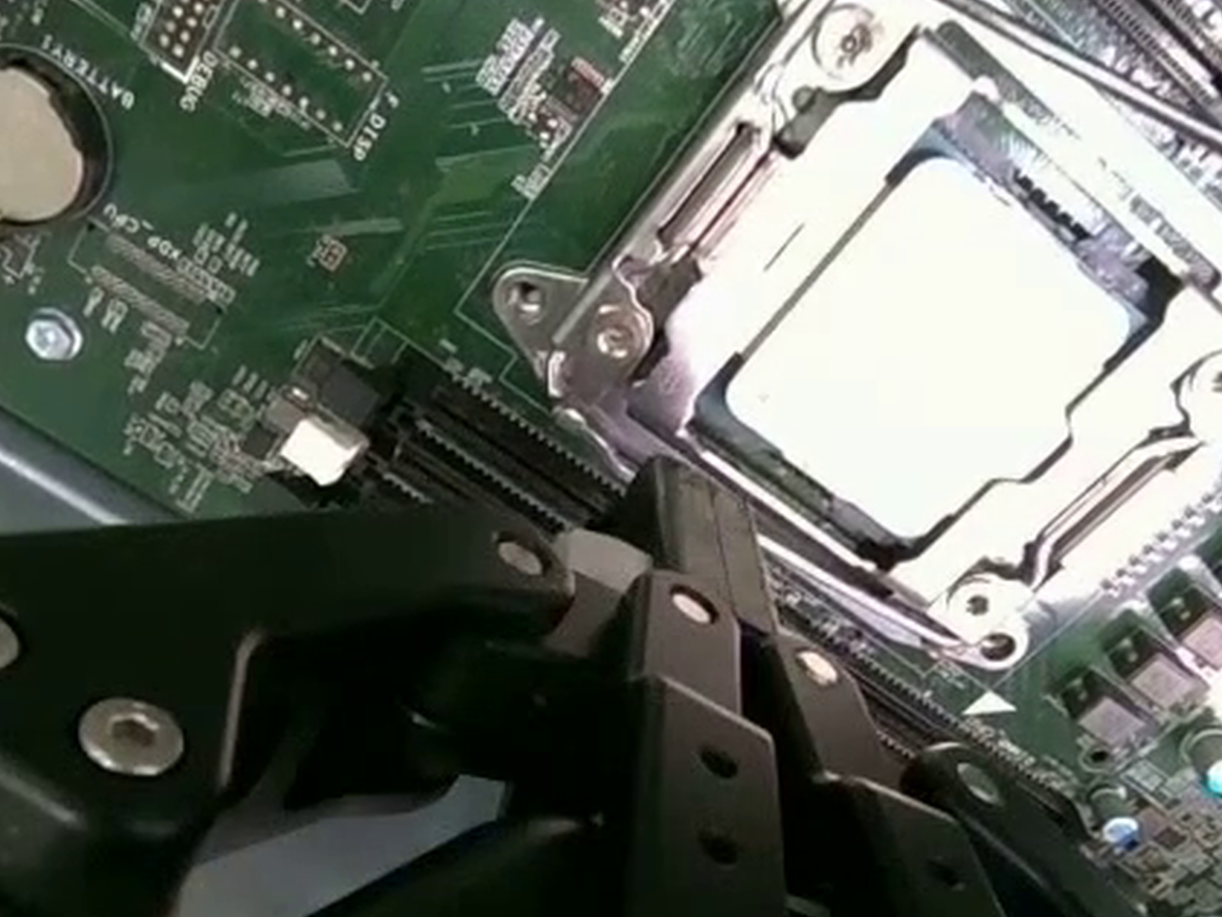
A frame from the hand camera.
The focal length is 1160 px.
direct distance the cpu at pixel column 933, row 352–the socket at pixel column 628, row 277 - 4cm.
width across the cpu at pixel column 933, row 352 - 4cm.
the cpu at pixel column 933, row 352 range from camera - 16cm.
